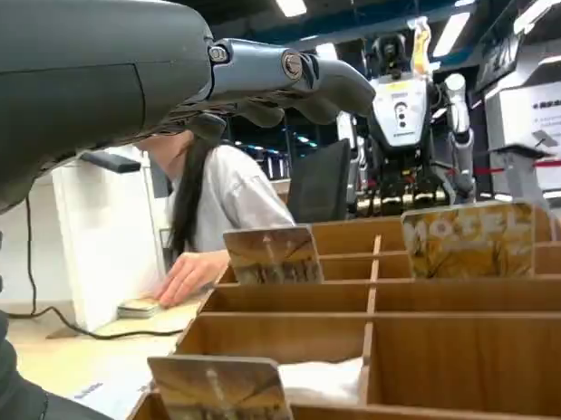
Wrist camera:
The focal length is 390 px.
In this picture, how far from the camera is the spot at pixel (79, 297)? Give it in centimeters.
48.3
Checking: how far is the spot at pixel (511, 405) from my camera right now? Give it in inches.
6.8
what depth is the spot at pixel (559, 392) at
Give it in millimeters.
165
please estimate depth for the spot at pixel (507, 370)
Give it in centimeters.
17.0
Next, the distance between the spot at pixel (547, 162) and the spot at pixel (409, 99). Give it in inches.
54.7
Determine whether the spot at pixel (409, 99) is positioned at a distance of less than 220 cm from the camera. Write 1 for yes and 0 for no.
1
